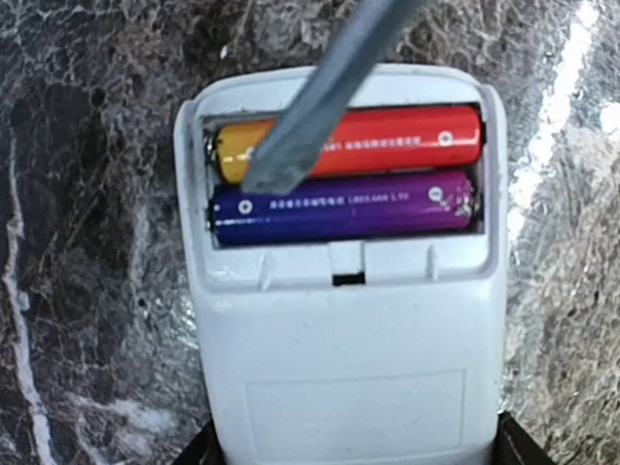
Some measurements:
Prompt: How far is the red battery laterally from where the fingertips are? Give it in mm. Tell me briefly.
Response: 4 mm right, roughly.

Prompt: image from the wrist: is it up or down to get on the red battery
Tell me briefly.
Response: I'd say up.

